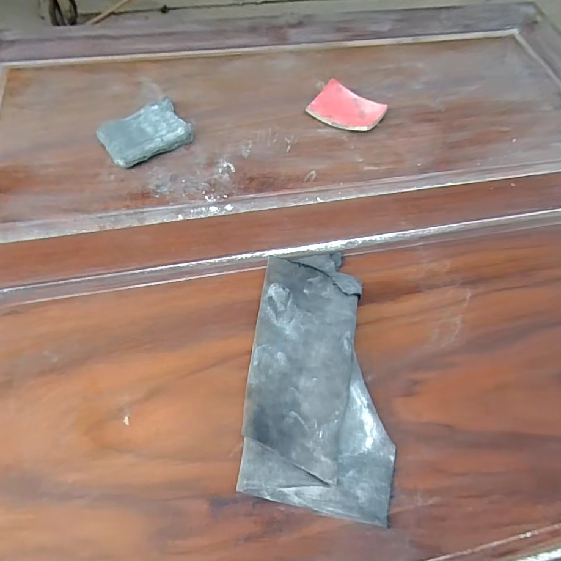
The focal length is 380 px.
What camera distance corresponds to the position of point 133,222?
0.46m

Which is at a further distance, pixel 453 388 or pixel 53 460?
pixel 453 388

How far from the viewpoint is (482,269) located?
1.463ft

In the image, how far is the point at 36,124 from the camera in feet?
1.66

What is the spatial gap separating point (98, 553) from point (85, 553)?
10 mm

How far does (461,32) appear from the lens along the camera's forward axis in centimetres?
67.3

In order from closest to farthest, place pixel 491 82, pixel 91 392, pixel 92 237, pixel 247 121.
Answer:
pixel 91 392, pixel 92 237, pixel 247 121, pixel 491 82

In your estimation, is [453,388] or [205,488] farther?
[453,388]

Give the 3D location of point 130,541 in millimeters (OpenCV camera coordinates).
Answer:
(-121, 211, 309)

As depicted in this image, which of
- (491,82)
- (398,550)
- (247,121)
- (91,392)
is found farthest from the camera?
(491,82)

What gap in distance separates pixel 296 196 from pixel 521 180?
30.8 centimetres

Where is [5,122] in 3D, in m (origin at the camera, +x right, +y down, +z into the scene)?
(-0.364, -0.209, 0.508)

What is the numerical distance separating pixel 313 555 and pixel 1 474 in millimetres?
268

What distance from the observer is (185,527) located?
12.46 inches

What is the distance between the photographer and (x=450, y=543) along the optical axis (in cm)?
31.9

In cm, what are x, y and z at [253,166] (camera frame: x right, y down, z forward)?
(-3.6, -14.9, 50.1)

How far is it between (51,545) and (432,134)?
2.066 feet

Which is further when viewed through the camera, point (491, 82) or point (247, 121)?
point (491, 82)

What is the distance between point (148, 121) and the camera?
509 mm

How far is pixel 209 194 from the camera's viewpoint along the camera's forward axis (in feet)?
1.57

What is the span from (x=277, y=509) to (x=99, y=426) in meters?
0.17

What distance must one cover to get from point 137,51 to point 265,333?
513 millimetres

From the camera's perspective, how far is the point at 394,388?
37.7cm
